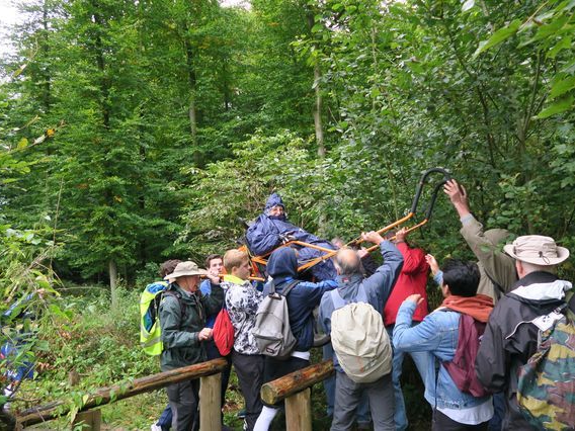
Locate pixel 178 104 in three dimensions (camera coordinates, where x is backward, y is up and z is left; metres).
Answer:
(-17.06, 4.70, 4.61)

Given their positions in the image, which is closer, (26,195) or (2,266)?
(2,266)

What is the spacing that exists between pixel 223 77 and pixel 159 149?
4118 millimetres

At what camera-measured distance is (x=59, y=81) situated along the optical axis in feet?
37.2

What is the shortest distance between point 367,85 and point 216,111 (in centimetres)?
1356

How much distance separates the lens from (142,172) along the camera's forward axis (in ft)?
44.0

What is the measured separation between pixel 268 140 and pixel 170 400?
5.96 metres

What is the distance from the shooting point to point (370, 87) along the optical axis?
15.5ft

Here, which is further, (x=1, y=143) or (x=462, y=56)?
(x=462, y=56)

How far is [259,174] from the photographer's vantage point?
8.79 metres

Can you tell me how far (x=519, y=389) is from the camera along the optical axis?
7.37 ft

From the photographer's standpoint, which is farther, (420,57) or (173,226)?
(173,226)

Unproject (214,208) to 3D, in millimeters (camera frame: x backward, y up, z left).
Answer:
(-8485, 139, 1547)

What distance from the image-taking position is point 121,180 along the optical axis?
1169 cm

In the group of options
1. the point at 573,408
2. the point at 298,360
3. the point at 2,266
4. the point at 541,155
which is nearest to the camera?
the point at 573,408

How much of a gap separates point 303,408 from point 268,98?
12.9 metres

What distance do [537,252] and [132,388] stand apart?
11.4 ft

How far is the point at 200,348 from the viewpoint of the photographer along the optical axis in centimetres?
445

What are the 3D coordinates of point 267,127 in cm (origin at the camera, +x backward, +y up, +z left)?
(-1465, 321, 72)

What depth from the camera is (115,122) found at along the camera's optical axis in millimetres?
12246

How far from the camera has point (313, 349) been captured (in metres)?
5.99

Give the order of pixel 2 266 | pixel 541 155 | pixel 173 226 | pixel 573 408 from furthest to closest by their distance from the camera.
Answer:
pixel 173 226 → pixel 541 155 → pixel 2 266 → pixel 573 408

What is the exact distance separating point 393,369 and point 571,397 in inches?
83.4
